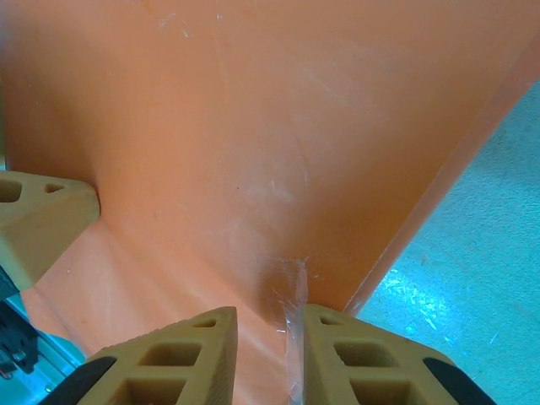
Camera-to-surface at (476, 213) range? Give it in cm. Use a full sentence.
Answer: The estimated depth of the surface at (476, 213) from the camera is 12.7 centimeters.
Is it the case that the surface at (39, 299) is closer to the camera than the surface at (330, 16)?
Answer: no
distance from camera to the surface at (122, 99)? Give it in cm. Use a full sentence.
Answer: The depth of the surface at (122, 99) is 10.7 centimeters.
